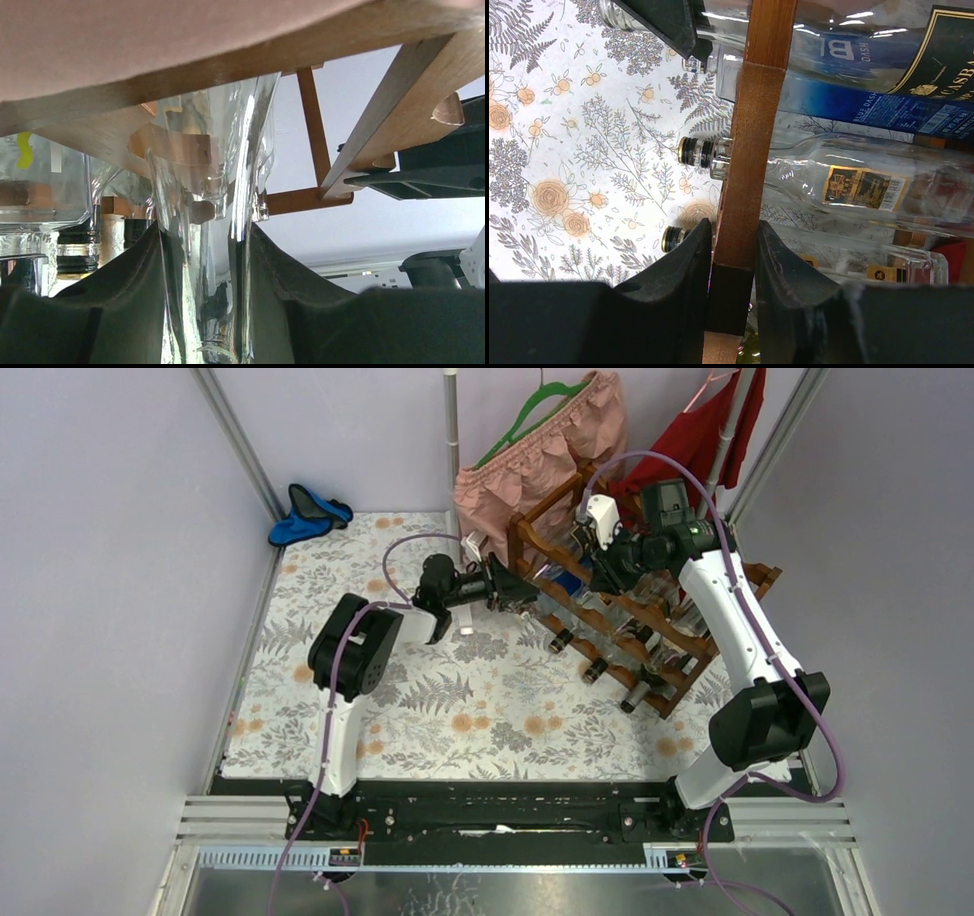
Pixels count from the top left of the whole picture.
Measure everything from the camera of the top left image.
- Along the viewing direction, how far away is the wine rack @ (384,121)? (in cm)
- It's roughly 14.7 cm from the lens.
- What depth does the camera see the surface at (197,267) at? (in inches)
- I'd estimate 4.6 in.
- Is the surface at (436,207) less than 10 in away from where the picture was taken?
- nope
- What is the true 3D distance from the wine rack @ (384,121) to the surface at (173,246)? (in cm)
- Looks like 10.4 cm.
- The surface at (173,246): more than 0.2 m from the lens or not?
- nope
